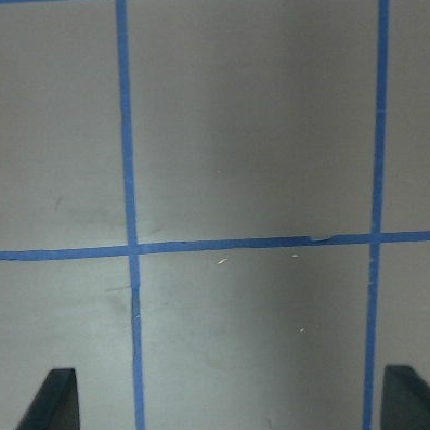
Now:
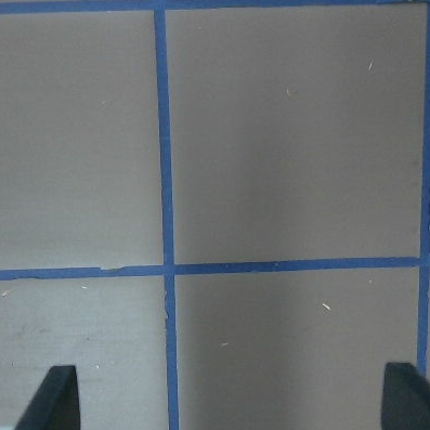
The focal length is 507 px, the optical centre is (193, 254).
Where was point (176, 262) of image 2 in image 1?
[382, 231]
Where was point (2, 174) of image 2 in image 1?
[224, 150]
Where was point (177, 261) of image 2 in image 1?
[383, 229]
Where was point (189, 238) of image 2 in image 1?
[395, 210]
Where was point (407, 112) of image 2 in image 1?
out of view
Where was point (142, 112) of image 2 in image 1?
[360, 89]
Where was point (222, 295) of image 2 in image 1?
[423, 263]
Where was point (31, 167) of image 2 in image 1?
[252, 142]
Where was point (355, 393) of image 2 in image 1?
out of view
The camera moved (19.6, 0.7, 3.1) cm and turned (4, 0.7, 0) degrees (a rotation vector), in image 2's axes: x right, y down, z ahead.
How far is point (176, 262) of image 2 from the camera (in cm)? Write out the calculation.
Match in image 1: (382, 231)
Lens distortion: small
Without the rotation = (382, 231) rotated by (-4, -0.7, 0) degrees = (375, 266)
Parallax in x = 375 - 176 = 199 px
Pixels from centre = 375 - 193 = 182 px
Depth = (focal length * move right - pixels from centre * move ahead) / parallax = (507 * 19.6 - 182 * 3.1) / 199 = (9937.2 - 564.2) / 199 = 9373 / 199 = 47.1 cm
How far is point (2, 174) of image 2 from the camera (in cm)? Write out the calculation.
Match in image 1: (224, 150)
Lens distortion: small
Without the rotation = (224, 150) rotated by (-4, -0.7, 0) degrees = (217, 186)
Parallax in x = 217 - 2 = 215 px
Pixels from centre = 217 - 193 = 24 px
Depth = (focal length * move right - pixels from centre * move ahead) / parallax = (507 * 19.6 - 24 * 3.1) / 215 = (9937.2 - 74.4) / 215 = 9862.8 / 215 = 45.9 cm
